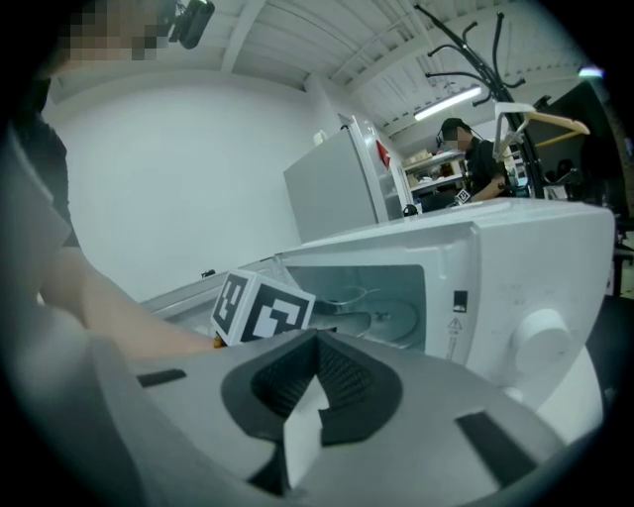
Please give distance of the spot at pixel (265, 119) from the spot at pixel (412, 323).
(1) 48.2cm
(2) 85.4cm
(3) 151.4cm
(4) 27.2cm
3
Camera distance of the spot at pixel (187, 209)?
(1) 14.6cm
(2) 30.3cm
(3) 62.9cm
3
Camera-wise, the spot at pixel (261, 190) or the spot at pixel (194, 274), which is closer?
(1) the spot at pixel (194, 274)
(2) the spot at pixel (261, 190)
1
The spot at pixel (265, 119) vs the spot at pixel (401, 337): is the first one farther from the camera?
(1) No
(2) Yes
2
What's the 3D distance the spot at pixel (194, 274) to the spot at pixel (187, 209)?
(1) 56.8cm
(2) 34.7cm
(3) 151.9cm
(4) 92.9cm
2
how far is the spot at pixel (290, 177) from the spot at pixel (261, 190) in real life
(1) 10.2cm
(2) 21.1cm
2
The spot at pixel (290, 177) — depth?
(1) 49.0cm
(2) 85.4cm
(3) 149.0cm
2
